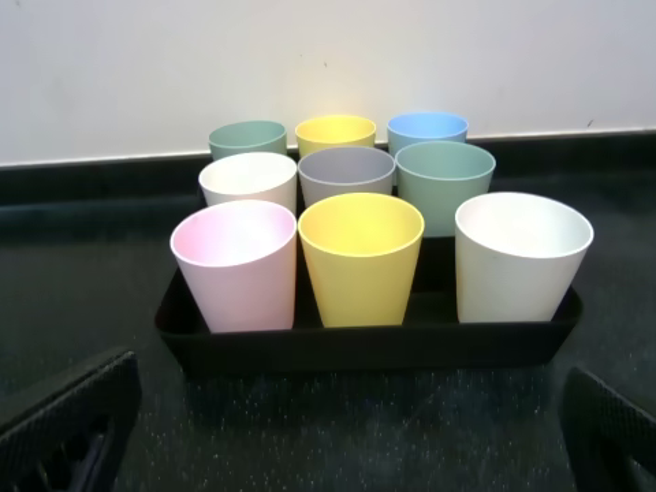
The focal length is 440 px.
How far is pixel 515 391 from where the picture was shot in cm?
27.5

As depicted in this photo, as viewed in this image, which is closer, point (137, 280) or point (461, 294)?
point (461, 294)

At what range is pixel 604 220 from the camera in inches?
17.26

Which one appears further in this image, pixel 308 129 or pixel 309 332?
pixel 308 129

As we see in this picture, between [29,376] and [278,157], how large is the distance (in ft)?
0.81

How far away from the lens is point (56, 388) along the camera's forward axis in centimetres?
7.6

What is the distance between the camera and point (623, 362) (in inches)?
11.40

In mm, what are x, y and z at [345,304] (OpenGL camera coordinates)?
(11, -36, -274)

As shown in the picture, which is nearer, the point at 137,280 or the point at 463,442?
the point at 463,442

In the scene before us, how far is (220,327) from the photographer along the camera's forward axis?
0.28m

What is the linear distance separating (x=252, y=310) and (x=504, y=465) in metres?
0.17

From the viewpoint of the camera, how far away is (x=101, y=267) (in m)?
0.42

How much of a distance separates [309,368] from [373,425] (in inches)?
2.24

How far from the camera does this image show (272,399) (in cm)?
28.0

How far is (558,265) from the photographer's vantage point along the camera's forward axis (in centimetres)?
24.4

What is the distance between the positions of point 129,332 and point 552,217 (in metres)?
0.32

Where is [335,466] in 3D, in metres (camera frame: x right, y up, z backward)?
(0.004, -0.120, -0.239)

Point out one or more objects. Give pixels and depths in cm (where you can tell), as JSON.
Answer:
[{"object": "yellow cup", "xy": [361, 257], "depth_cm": 24.6}, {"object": "white cup", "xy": [520, 256]}, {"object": "pink cup", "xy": [235, 267], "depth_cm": 24.7}]
